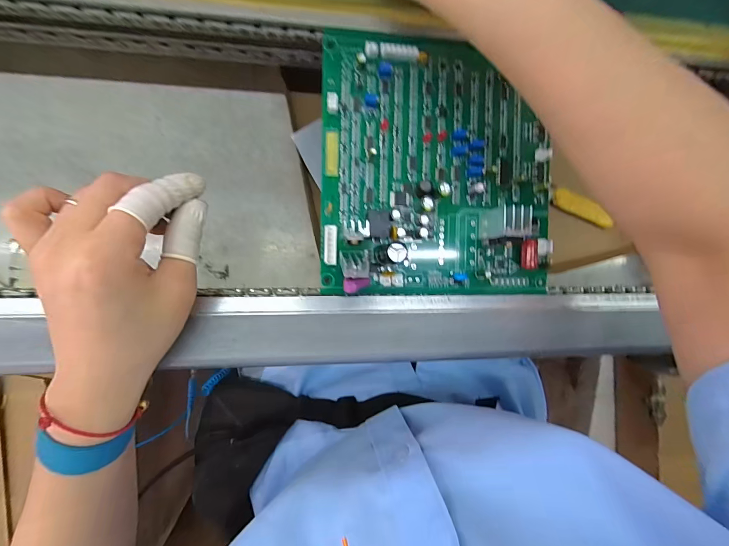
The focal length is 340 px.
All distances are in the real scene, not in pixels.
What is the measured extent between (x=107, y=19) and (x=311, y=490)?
338 millimetres

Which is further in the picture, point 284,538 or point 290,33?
point 290,33

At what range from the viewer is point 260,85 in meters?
0.343

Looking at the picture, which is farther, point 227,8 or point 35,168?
point 35,168

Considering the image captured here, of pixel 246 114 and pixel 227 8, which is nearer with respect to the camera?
pixel 227 8

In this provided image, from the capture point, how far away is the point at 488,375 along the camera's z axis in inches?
15.29

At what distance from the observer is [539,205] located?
10.67 inches

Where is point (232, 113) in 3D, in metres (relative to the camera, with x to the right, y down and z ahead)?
(-0.128, -0.155, 0.333)

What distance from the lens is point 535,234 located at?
0.880ft

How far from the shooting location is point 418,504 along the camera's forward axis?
0.619 feet

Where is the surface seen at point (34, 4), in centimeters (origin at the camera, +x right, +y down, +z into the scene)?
(-21.4, -17.5, 22.3)

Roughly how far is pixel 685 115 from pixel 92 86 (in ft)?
1.446

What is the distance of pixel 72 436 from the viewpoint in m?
0.180

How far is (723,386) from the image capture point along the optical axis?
15.7 cm

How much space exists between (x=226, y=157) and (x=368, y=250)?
0.188 m

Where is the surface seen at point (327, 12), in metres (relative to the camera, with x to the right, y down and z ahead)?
(-0.026, -0.182, 0.241)

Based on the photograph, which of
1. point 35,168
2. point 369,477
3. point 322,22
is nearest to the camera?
point 369,477

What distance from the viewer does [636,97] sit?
170 millimetres

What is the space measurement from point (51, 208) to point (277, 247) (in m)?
0.179

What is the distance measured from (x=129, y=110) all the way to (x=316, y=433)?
35.7cm

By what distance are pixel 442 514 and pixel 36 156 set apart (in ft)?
1.426

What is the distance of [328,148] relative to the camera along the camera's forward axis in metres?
0.248

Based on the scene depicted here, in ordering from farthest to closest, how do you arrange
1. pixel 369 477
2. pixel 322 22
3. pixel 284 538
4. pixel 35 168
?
pixel 35 168, pixel 322 22, pixel 369 477, pixel 284 538
